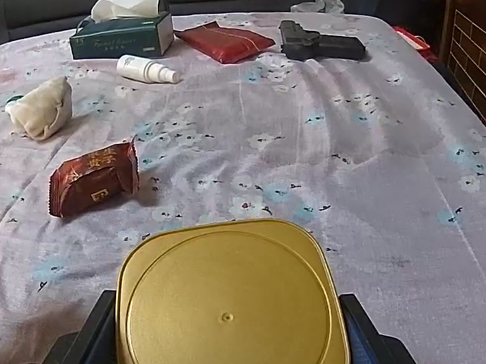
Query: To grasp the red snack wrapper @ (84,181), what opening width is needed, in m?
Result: 0.038 m
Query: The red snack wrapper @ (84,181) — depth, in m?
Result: 0.258 m
